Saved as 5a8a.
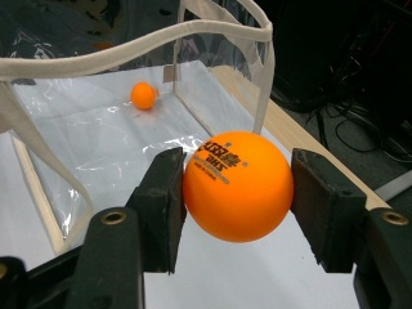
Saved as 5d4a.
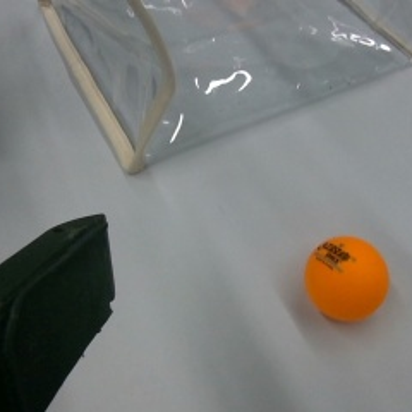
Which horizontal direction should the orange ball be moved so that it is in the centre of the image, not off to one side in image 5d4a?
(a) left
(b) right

a

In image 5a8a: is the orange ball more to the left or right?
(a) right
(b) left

b

